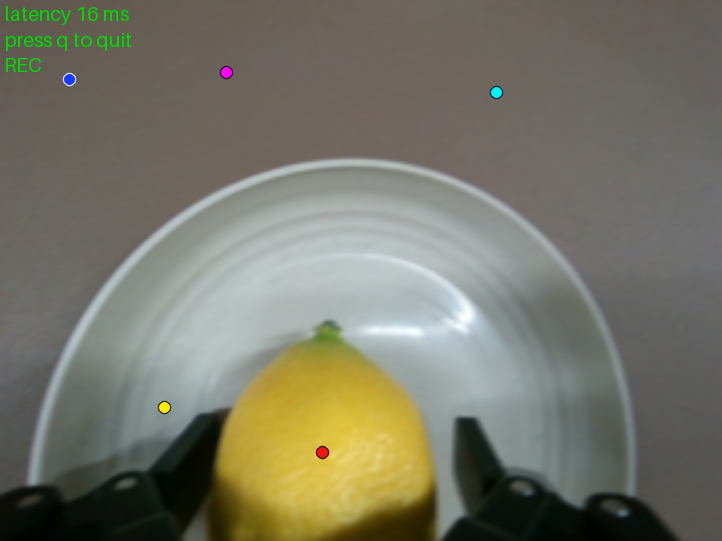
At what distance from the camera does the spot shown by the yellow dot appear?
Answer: 14.2 cm
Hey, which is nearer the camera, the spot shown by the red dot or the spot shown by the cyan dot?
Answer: The spot shown by the red dot
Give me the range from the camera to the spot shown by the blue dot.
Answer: 16.0 cm
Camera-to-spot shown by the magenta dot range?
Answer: 17.4 cm
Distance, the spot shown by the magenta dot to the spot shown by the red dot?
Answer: 14.9 cm
